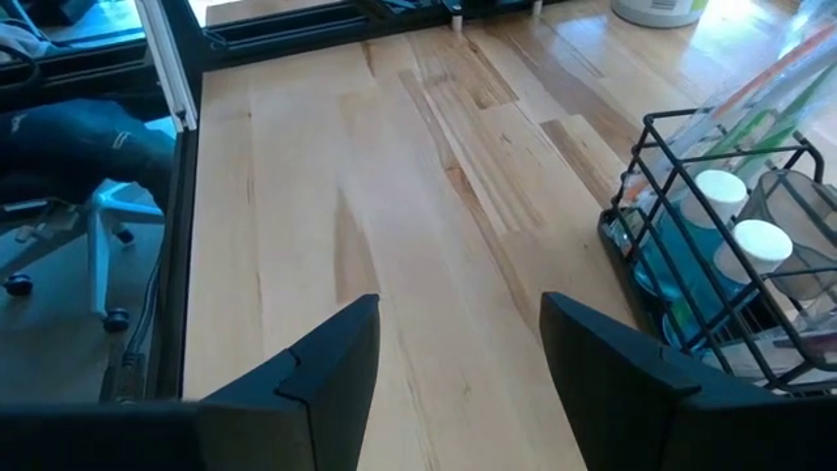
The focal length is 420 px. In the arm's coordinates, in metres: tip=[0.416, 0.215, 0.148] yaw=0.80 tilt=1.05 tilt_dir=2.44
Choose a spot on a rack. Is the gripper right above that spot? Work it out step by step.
Rack: pixel (736, 327)
Going straight down, the gripper lands at: (480, 450)
Gap right in the image ≈ 0.118 m
Gap up in the image ≈ 0.032 m
Image right, in the arm's axes = (cos(yaw), sin(yaw)) = (cos(0.80), sin(0.80)) = (0.697, 0.717)
Image up, in the arm's axes = (-sin(yaw), cos(yaw)) = (-0.717, 0.697)
Move = gap right · image right + gap up · image up = 0.118 · (0.697, 0.717) + 0.032 · (-0.717, 0.697) = (0.059, 0.107) m
Goal = tip + move = (0.416, 0.215) + (0.059, 0.107) = (0.475, 0.322) m
Length of the move = √(0.059² + 0.107²) = 0.122 m
Lined up (within 0.02 m)? 0.122 ≥ 0.02, so no
